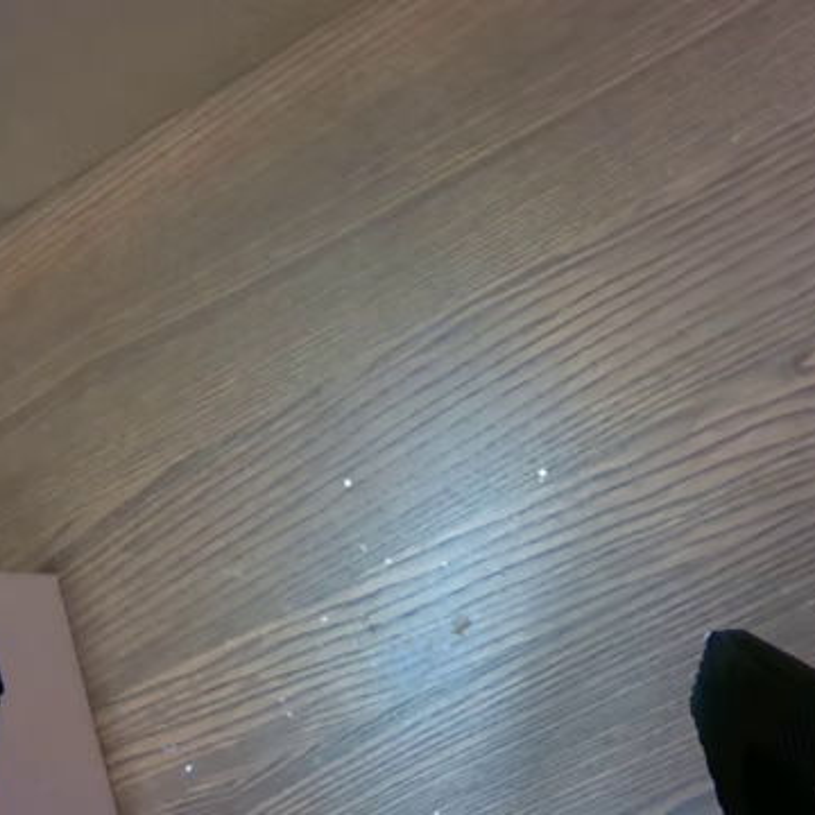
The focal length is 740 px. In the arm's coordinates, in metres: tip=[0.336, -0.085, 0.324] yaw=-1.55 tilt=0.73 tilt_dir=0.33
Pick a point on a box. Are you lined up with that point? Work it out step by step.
Box: pixel (48, 779)
Spot straight below the gripper: (496, 617)
Offset right in the picture ≈ -0.240 m
Offset up in the picture ≈ -0.088 m
Picture right, in the arm's axes = (cos(yaw), sin(yaw)) = (cos(-1.55), sin(-1.55)) = (0.021, -1.000)
Picture up, in the arm's axes = (-sin(yaw), cos(yaw)) = (1.000, 0.021)
Move = offset right × picture right + offset up × picture up = -0.240 × (0.021, -1.000) + (-0.088) × (1.000, 0.021) = (-0.093, 0.238) m
Goal = tip + move = (0.336, -0.085) + (-0.093, 0.238) = (0.243, 0.153) m
Length of the move = √((-0.093)² + 0.238²) = 0.256 m
Lined up (within 0.02 m)? 0.256 ≥ 0.02, so no
